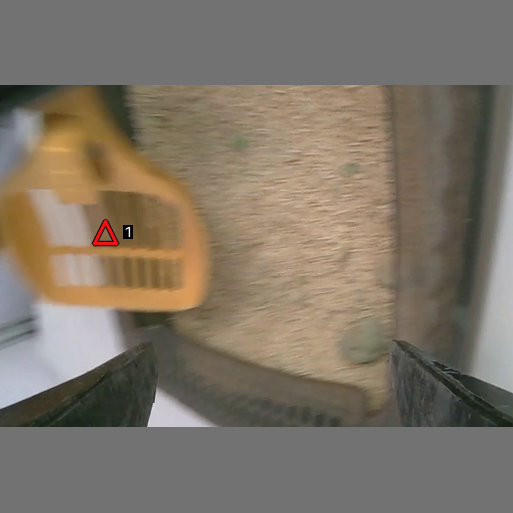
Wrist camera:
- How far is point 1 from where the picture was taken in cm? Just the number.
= 21
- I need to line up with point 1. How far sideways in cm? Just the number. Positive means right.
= -9
